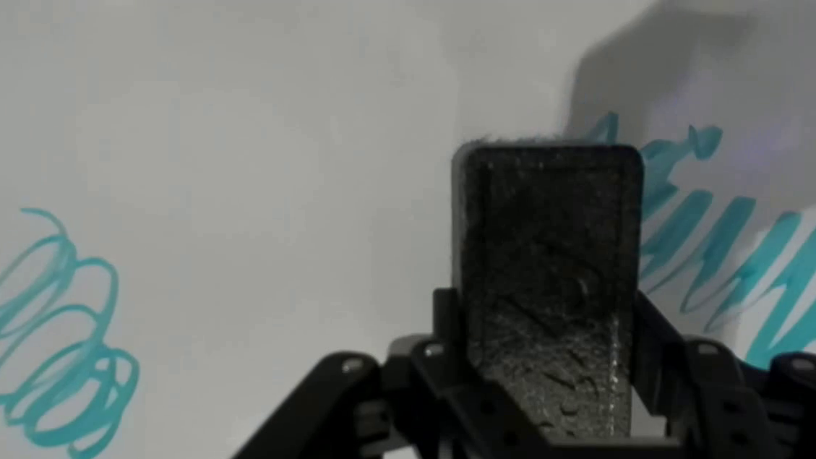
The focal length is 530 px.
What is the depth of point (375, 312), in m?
0.204
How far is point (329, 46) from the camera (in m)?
0.193
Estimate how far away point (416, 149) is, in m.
0.197
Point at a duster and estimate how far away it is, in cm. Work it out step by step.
Position in the image: (547, 260)
Edge pixels: (454, 285), (634, 294)
Size in the image = sqrt((634 - 454)^2 + (294 - 285)^2) = 180 px
True size ≈ 4.8 cm
Depth = focal length * true size / size in the image = 530 * 4.8 / 180 = 14.1 cm
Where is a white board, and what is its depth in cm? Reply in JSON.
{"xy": [298, 180], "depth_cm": 19.8}
